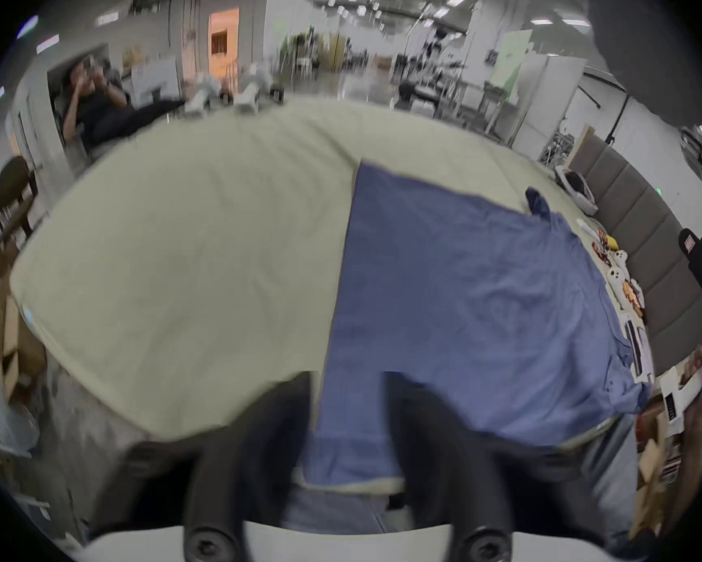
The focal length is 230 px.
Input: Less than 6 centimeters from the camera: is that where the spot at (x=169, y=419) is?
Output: no
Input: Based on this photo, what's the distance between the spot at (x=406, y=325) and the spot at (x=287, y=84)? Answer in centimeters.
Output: They're about 501 centimeters apart.
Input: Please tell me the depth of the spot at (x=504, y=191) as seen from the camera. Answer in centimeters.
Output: Looks like 48 centimeters.
